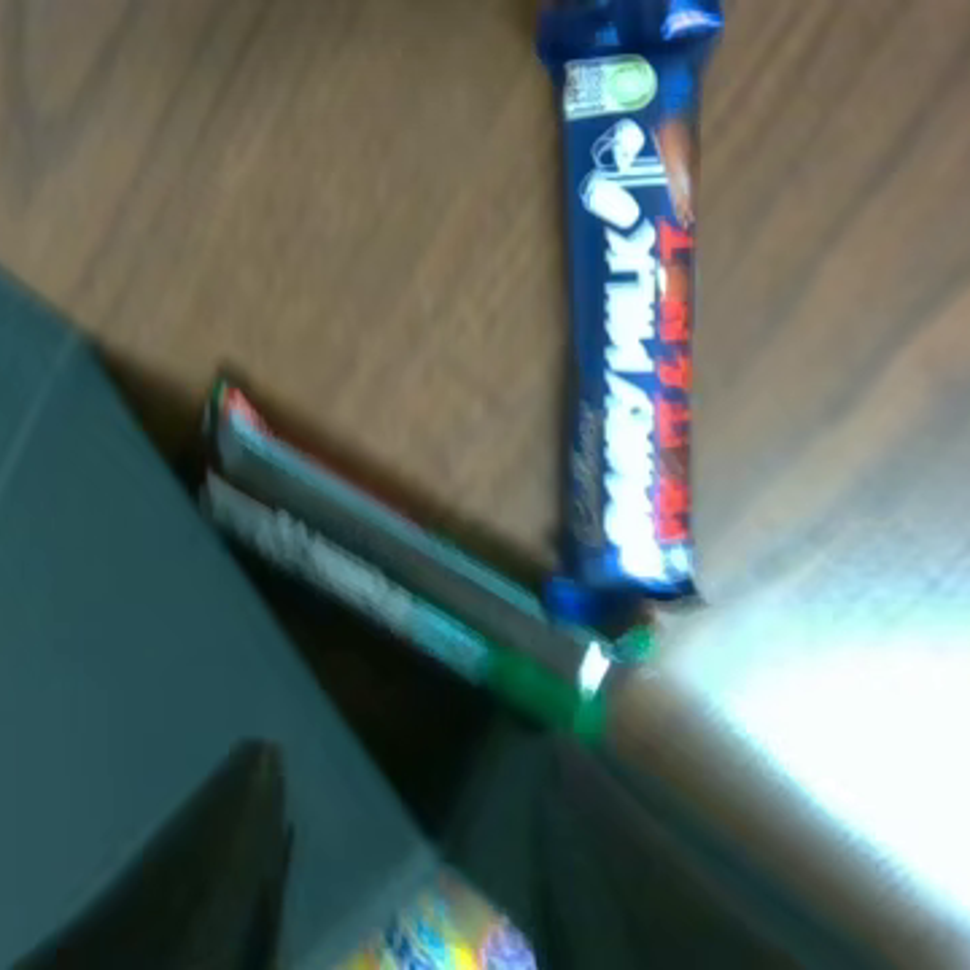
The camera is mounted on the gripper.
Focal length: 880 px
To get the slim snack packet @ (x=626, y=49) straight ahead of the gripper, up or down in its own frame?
Move up.
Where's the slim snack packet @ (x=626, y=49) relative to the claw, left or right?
Hmm, right.
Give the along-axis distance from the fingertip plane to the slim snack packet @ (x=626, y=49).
Something like 13.7 centimeters.
